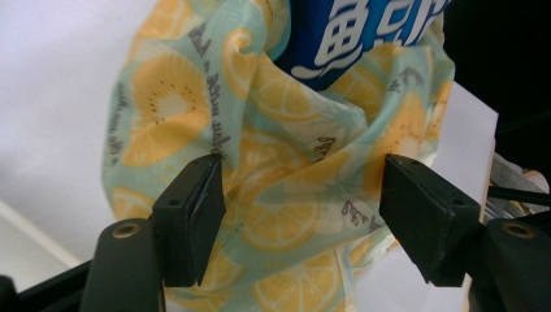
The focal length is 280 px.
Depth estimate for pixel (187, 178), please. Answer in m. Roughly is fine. 0.08 m.
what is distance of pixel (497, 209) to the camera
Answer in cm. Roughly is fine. 133 cm.
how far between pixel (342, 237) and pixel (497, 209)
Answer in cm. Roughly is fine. 161 cm.
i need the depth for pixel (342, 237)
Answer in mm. 110 mm.
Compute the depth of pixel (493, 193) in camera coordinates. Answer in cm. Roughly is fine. 127 cm.
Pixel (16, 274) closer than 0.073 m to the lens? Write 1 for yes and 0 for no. 0
